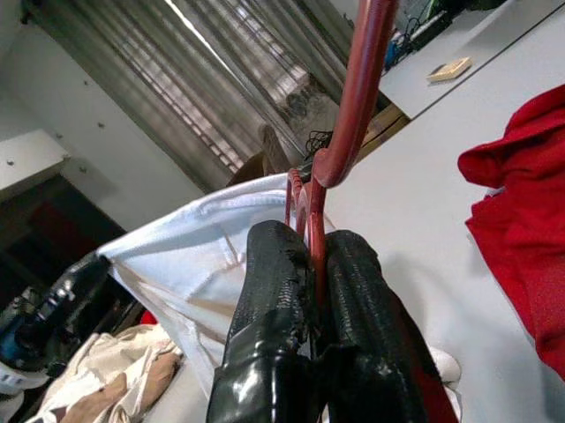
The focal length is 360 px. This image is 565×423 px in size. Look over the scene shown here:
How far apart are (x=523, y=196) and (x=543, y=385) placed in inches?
5.87

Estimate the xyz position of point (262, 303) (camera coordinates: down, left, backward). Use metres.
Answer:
(0.017, 0.003, -0.064)

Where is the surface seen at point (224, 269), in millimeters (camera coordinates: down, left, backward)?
(55, 51, -329)

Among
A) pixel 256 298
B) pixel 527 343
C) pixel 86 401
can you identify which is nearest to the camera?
pixel 256 298

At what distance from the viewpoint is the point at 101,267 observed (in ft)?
1.134

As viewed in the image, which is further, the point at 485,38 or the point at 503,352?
the point at 485,38

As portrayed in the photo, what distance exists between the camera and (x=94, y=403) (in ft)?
2.167

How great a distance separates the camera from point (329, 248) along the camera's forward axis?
0.281 ft

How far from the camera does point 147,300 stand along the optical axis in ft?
1.161

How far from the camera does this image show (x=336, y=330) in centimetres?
6.5

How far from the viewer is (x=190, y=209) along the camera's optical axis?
317 millimetres

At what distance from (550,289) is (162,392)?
0.656m

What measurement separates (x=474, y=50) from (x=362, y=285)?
930 mm

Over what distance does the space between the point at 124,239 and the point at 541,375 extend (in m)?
0.348

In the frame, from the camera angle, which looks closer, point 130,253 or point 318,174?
point 318,174

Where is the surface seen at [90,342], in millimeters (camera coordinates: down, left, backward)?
(358, 509, -965)

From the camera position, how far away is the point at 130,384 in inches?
27.53

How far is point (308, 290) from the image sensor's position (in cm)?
6.7

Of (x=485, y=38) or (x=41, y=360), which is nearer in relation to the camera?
(x=41, y=360)

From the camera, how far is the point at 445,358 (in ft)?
0.898

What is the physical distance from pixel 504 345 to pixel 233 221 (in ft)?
0.760

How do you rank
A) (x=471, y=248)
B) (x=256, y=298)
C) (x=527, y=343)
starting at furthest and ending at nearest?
(x=471, y=248) → (x=527, y=343) → (x=256, y=298)

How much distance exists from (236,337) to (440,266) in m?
0.369
